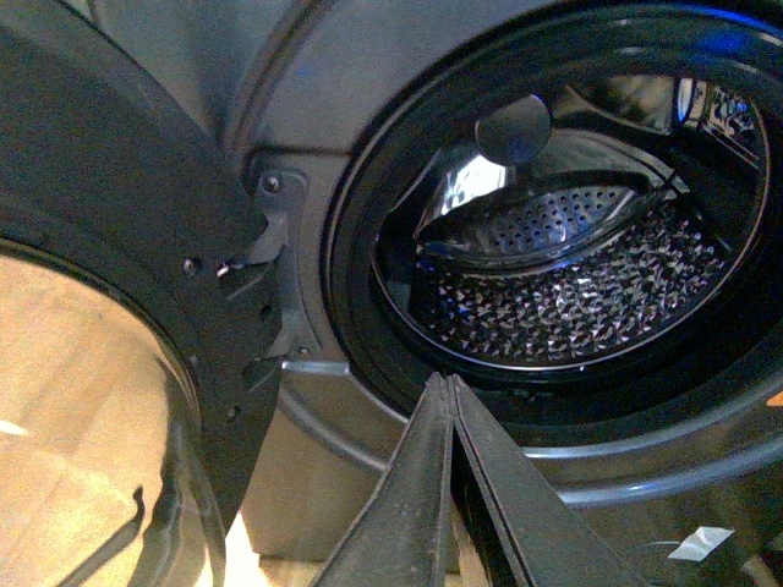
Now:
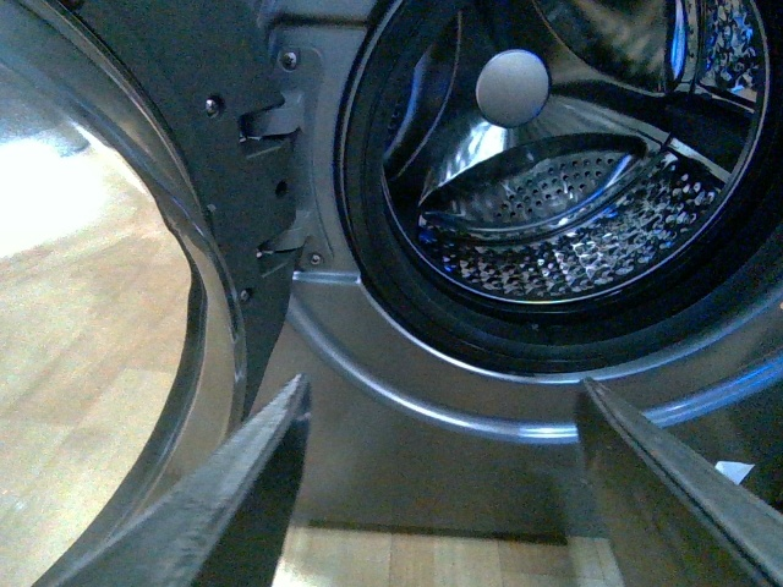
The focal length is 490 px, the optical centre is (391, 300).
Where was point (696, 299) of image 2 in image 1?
[683, 386]
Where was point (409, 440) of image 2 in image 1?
hidden
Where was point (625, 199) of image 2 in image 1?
[625, 235]
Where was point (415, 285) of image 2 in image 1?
[403, 373]
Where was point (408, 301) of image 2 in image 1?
[395, 387]
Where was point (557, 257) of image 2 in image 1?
[553, 292]
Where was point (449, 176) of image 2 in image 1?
[446, 209]
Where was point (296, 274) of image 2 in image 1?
[286, 364]
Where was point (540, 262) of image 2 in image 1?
[536, 296]
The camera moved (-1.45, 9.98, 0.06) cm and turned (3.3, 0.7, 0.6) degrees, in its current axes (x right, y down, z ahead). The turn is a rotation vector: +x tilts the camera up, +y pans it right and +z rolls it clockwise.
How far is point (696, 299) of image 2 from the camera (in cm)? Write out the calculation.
Same point in image 1: (683, 386)
Lens distortion: small
Without the rotation = (683, 386) rotated by (-3.3, -0.7, -0.6) degrees = (679, 412)
Shift in y = 412 - 299 = 113 px
Pixels from centre = 412 - 300 = 112 px
Depth = (focal length * move down - pixels from centre * move ahead) / shift = (490 * 9.98 - 112 * 0.06) / 113 = (4890.2 - 6.72) / 113 = 4883.48 / 113 = 43.2 cm
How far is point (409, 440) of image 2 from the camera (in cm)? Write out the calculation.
Same point in image 1: hidden, so can't triangulate
Depth by eye ~ 50.6 cm
